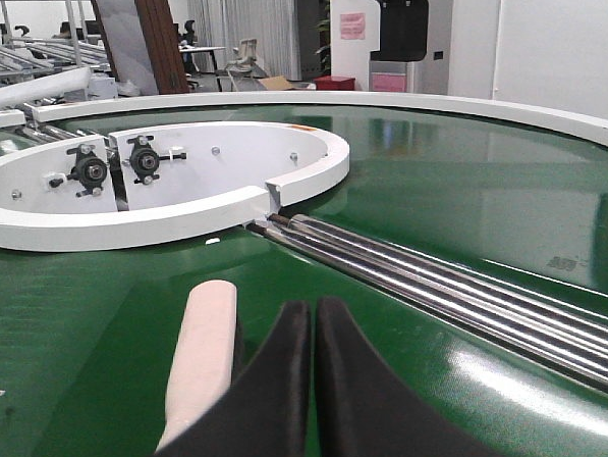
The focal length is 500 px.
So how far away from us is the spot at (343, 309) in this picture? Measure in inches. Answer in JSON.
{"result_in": 4.4}
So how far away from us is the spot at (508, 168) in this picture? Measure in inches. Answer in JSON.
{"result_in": 33.8}
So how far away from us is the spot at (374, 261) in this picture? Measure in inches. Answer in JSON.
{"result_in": 21.8}
